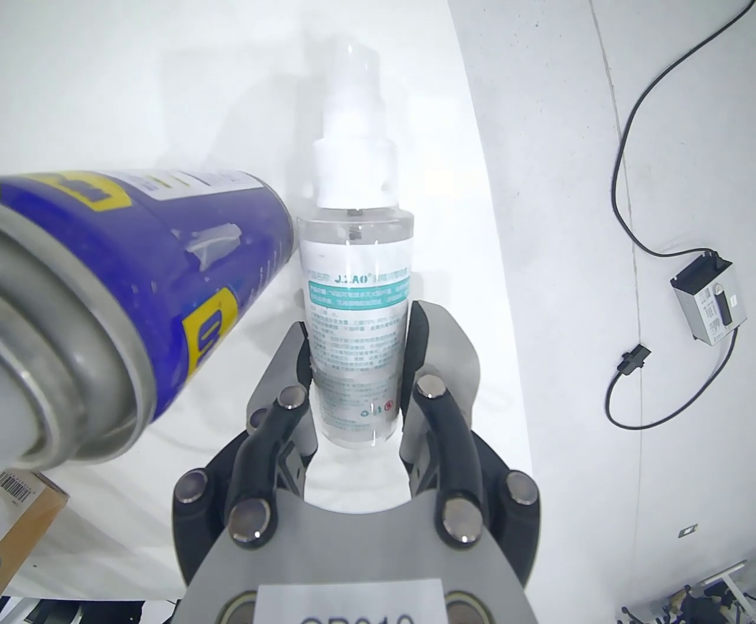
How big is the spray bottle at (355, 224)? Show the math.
Physical size ≈ 14.4 cm
Endpoints: (340, 445), (367, 49)
Apparent size = √((367 − 340)² + (445 − 49)²) = 397 px
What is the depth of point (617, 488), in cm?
103.1
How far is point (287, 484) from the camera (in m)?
0.07
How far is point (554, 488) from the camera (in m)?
1.04
